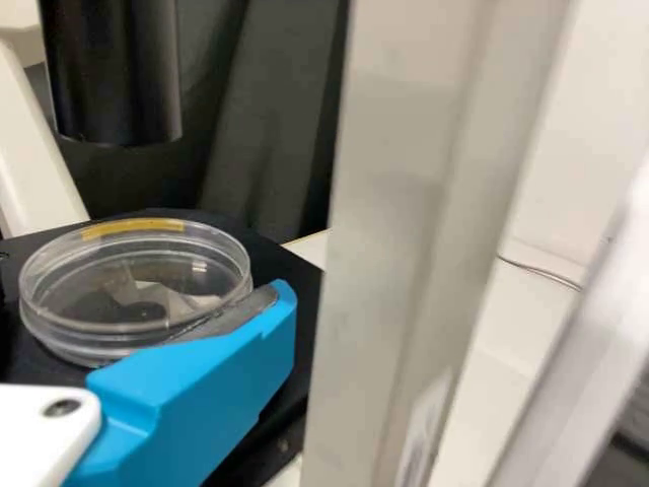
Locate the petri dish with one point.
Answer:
(122, 288)

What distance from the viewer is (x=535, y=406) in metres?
0.130

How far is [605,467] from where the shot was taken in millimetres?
163

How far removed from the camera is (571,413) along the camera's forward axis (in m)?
0.123
